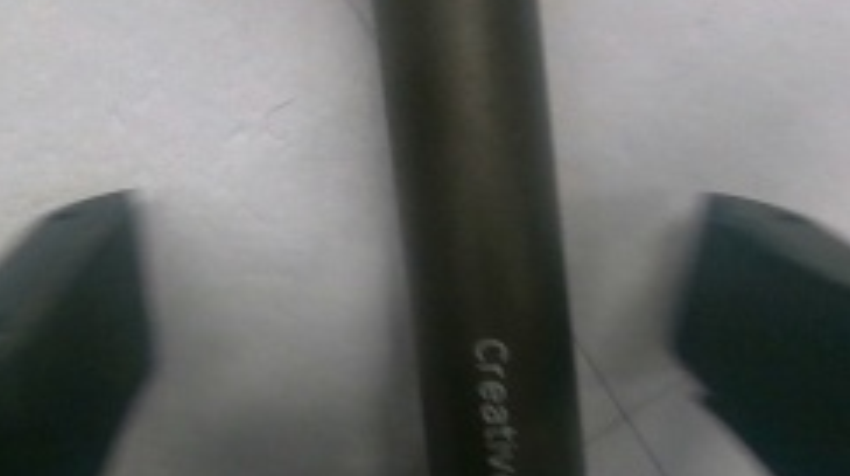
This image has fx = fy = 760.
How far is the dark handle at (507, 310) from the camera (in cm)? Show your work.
Physical span: about 1.7 cm
Opposite edges: (417, 320), (566, 304)
Span in pixels = sqrt((566 - 417)^2 + (320 - 304)^2) = 150 px
Distance = focal length * physical span / span in pixels = 760 * 1.7 / 150 = 8.6 cm
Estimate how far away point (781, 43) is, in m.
0.097
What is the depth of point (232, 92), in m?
0.097
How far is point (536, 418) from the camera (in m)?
0.084
